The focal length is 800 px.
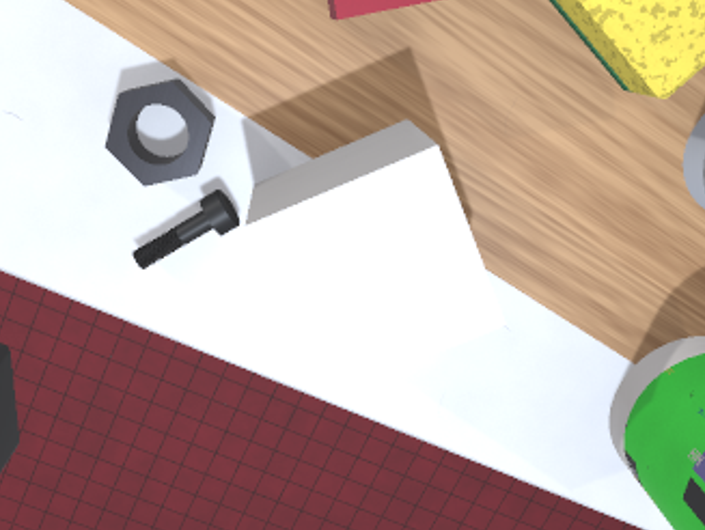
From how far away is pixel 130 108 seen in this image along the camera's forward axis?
26.0 cm

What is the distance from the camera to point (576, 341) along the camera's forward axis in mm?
317

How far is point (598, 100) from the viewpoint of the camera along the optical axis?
0.947 feet

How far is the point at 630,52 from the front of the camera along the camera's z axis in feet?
0.834

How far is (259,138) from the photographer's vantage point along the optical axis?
0.930 ft

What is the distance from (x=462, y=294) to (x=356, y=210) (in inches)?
1.64

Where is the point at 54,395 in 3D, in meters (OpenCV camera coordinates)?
(-0.503, 0.220, 1.318)

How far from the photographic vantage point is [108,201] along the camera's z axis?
28.6 centimetres

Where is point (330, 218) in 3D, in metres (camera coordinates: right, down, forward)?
(-0.006, -0.014, 0.232)

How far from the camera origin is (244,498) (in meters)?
1.405

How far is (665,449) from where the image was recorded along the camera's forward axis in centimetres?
28.3
